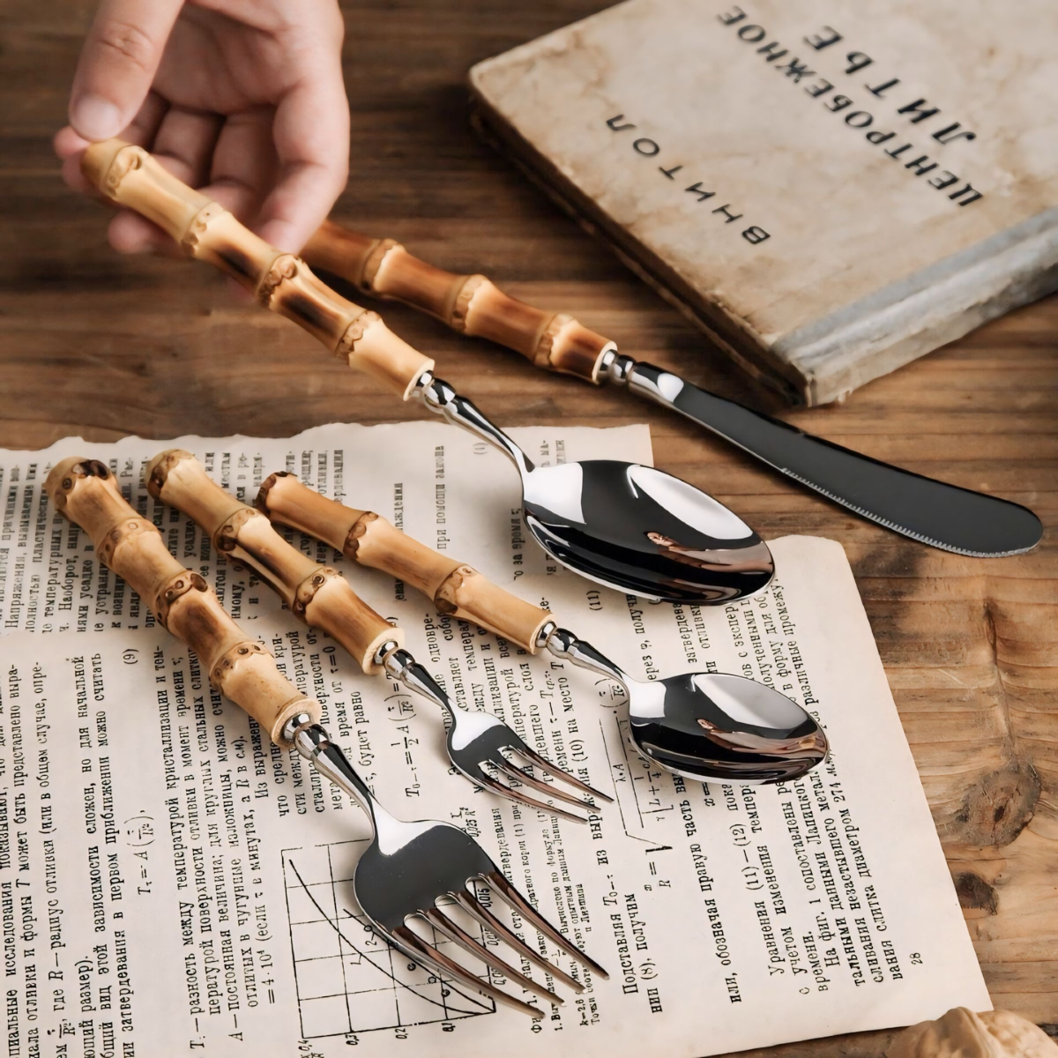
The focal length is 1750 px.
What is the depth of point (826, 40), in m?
0.513
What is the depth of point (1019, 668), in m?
0.407
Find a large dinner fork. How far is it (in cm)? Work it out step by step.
Location: (294, 723)
Edge pixels: (57, 465), (540, 1015)
Span in the image = sqrt((540 - 57)**2 + (1015 - 465)**2) = 732 px
True span ~ 16.1 cm
Distance = focal length * true span / span in the image = 1750 * 16.1 / 732 = 38.5 cm
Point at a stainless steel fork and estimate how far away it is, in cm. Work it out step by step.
Location: (360, 633)
Edge pixels: (153, 458), (585, 820)
Span in the image = sqrt((585 - 153)**2 + (820 - 458)**2) = 564 px
True span ~ 13.0 cm
Distance = focal length * true span / span in the image = 1750 * 13.0 / 564 = 40.3 cm
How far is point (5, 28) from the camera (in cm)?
55.8
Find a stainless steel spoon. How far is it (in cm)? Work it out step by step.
Location: (557, 499)
Edge pixels: (86, 150), (742, 594)
Span in the image = sqrt((742 - 86)**2 + (594 - 150)**2) = 792 px
True span ~ 19.6 cm
Distance = focal length * true span / span in the image = 1750 * 19.6 / 792 = 43.3 cm
